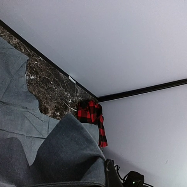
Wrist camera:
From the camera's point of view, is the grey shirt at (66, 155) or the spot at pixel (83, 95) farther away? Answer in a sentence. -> Between the spot at pixel (83, 95) and the grey shirt at (66, 155), the more distant from the lens is the spot at pixel (83, 95).
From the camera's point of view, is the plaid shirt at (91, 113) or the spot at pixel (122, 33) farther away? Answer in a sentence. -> Between the spot at pixel (122, 33) and the plaid shirt at (91, 113), the more distant from the lens is the plaid shirt at (91, 113).
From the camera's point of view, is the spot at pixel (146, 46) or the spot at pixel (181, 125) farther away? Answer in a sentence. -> Between the spot at pixel (181, 125) and the spot at pixel (146, 46), the more distant from the lens is the spot at pixel (181, 125).
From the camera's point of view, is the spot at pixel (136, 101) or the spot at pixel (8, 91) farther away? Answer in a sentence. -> Between the spot at pixel (8, 91) and the spot at pixel (136, 101), the more distant from the lens is the spot at pixel (136, 101).
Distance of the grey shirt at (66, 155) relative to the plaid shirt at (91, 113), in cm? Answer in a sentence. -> The Euclidean distance from the plaid shirt at (91, 113) to the grey shirt at (66, 155) measures 51.1 cm.
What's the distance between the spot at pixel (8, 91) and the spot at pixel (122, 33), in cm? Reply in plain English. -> Straight-line distance, the spot at pixel (8, 91) to the spot at pixel (122, 33): 37.4 cm.
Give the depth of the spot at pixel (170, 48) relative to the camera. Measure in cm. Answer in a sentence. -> In this image, the depth of the spot at pixel (170, 48) is roughly 47.7 cm.
